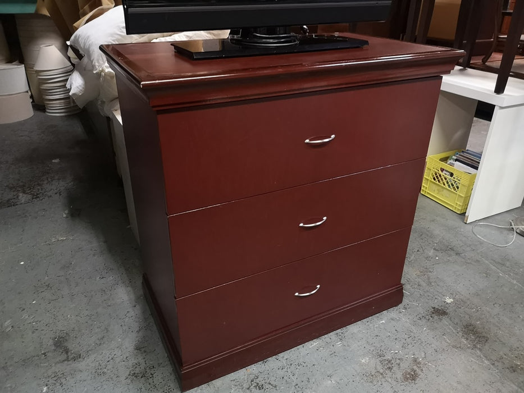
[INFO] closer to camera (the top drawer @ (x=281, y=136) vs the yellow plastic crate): The top drawer
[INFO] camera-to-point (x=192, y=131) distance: 1.55 m
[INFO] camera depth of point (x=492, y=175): 2.71 m
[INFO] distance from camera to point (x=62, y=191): 3.08 m
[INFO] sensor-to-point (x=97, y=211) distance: 2.89 m
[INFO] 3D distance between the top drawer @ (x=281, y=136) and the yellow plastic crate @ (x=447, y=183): 1.50 m
